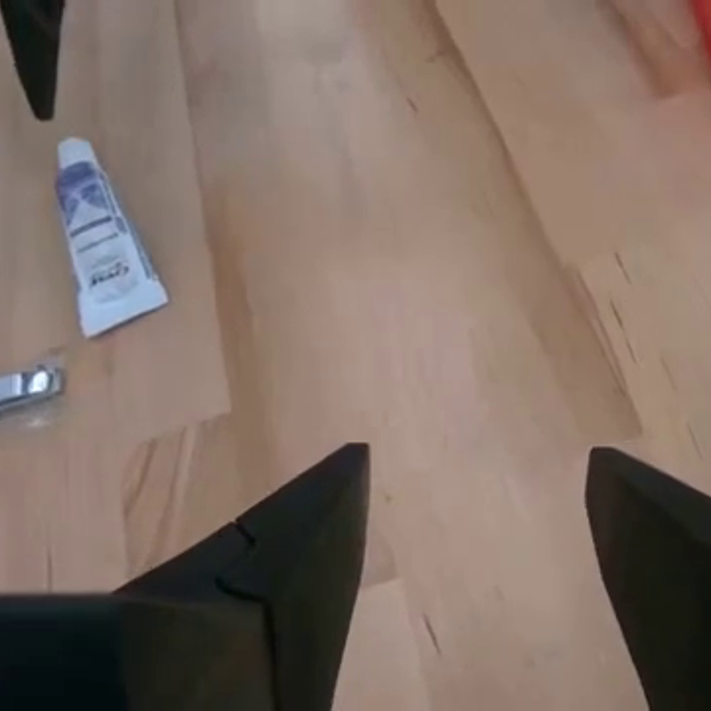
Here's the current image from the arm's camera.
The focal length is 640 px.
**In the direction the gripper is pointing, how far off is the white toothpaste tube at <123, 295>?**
approx. 16.8 cm

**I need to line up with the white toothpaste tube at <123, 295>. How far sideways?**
left: 14.1 cm

